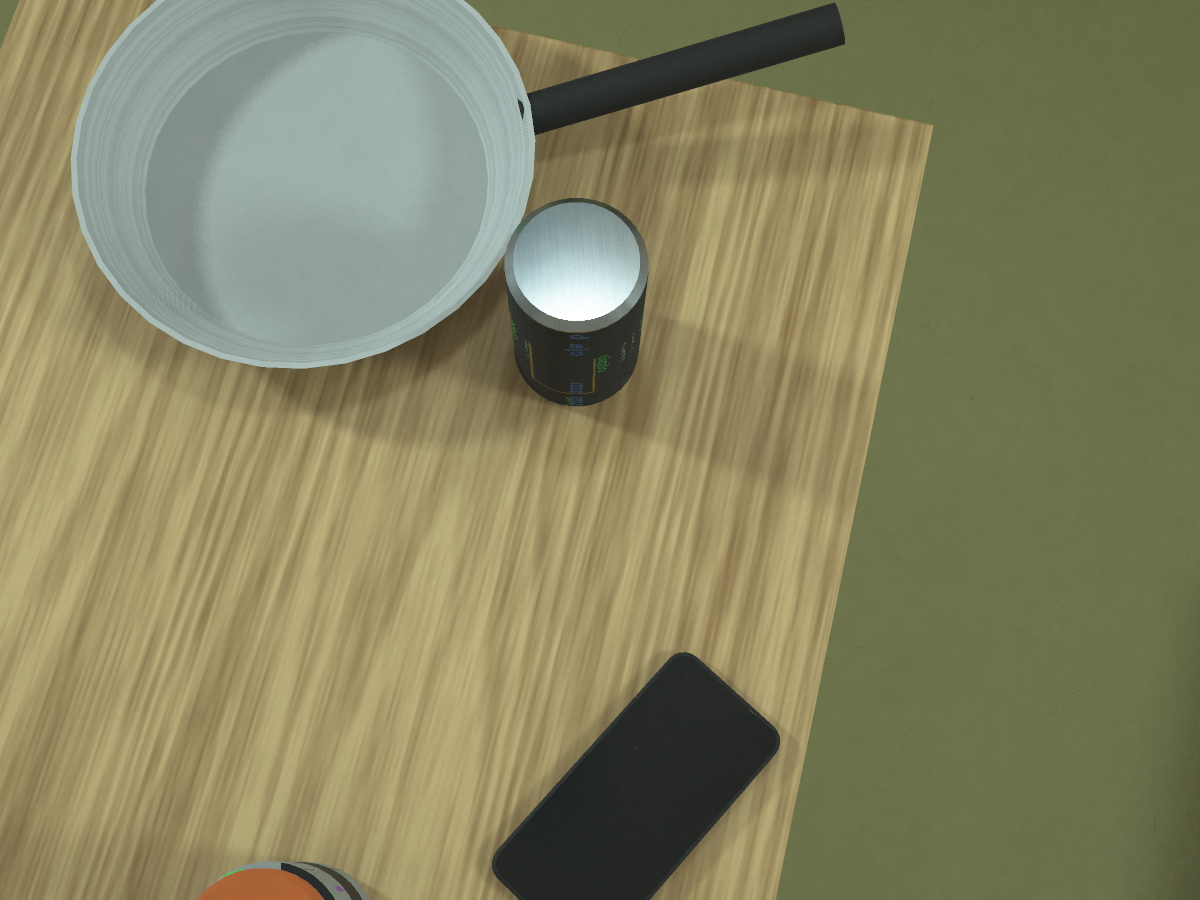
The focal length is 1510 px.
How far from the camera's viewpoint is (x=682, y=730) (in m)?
0.741

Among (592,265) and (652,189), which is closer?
(592,265)

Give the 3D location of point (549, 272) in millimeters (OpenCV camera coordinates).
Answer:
(-23, -80, 682)

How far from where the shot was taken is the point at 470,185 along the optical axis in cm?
82.2

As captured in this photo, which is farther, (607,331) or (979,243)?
(979,243)

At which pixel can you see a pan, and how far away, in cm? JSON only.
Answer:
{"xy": [336, 162], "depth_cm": 82.4}

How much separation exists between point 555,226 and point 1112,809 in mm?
1247

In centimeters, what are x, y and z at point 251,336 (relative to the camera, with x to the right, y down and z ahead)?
(-18.4, -6.0, 79.5)

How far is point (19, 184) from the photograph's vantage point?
0.822 metres

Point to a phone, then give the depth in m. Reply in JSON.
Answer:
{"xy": [641, 792], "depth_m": 0.733}

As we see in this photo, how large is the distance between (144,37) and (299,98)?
0.283 feet

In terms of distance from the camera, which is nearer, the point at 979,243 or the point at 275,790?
the point at 275,790

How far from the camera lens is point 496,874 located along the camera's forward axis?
722 mm

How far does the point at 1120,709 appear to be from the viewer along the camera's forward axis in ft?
5.569

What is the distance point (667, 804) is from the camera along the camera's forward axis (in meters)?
0.731

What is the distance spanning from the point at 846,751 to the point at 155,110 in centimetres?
113.0

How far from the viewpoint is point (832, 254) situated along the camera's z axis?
0.818 meters

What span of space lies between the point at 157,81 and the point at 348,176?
4.54 inches

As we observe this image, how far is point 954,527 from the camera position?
1751 millimetres
